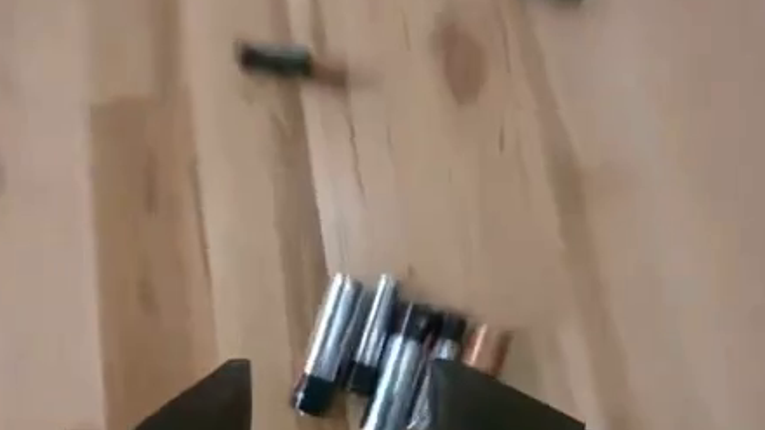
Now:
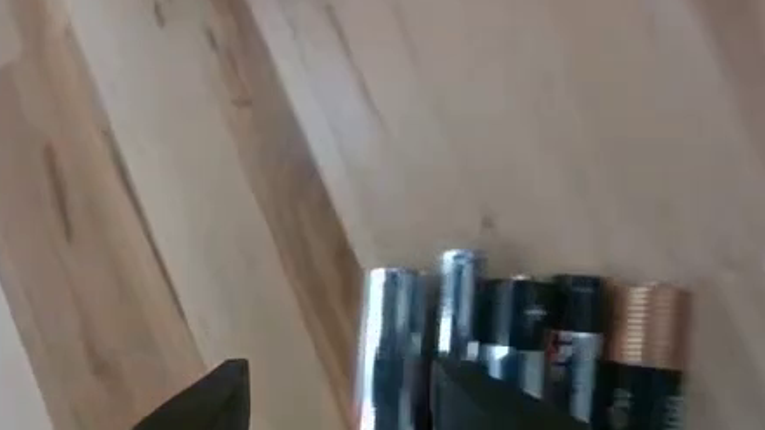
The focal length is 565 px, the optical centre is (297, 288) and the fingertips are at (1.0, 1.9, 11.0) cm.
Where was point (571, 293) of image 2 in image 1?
[443, 316]
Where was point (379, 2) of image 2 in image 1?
[379, 123]
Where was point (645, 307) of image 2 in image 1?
[483, 336]
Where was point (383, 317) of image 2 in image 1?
[335, 307]
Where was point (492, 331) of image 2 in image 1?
[397, 327]
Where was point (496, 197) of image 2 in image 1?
[417, 251]
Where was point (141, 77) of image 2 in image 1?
[225, 131]
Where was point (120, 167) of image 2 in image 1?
[196, 187]
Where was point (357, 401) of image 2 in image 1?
[306, 352]
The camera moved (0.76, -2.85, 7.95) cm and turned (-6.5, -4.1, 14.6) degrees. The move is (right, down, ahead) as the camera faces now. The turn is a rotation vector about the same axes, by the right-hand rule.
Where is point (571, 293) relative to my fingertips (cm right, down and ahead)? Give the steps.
Same point in image 1: (443, 316)
Lens distortion: small
With the camera's turn undone = (443, 316) rotated by (6.5, 4.1, -14.6) degrees = (482, 208)
Shift in x = 482 − 571 = -89 px
Pixels from centre = 482 − 297 = 185 px
Depth = (focal length × move right − pixels from centre × move ahead) ÷ shift = (565 × 0.76 − 185 × 7.95) ÷ (-89) = (429.4 − 1470.75) ÷ (-89) = -1041.35 ÷ (-89) = 11.7 cm
Right of the camera = (x − centre x) × depth ÷ focal length = (571 − 297) × 11.7 ÷ 565 = 5.7 cm
Down from the camera = (y − centre y) × depth ÷ focal length = (293 − 288) × 11.7 ÷ 565 = 0.1 cm
From the fingertips = (right, down, depth) − fingertips = (5.7, 0.1, 11.7) − (1.0, 1.9, 11.0) = (4.7, -1.8, 0.7) cm
Between the fingers? maybe
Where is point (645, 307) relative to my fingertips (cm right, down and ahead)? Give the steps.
Same point in image 1: (483, 336)
Lens distortion: small
With the camera's turn undone = (483, 336) rotated by (6.5, 4.1, -14.6) degrees = (527, 218)
Shift in x = 527 − 645 = -118 px
Pixels from centre = 527 − 297 = 230 px
Depth = (focal length × move right − pixels from centre × move ahead) ÷ shift = (565 × 0.76 − 230 × 7.95) ÷ (-118) = (429.4 − 1828.5) ÷ (-118) = -1399.1 ÷ (-118) = 11.9 cm
Right of the camera = (x − centre x) × depth ÷ focal length = (645 − 297) × 11.9 ÷ 565 = 7.3 cm
Down from the camera = (y − centre y) × depth ÷ focal length = (307 − 288) × 11.9 ÷ 565 = 0.4 cm
From the fingertips = (right, down, depth) − fingertips = (7.3, 0.4, 11.9) − (1.0, 1.9, 11.0) = (6.3, -1.5, 0.9) cm
Between the fingers? no
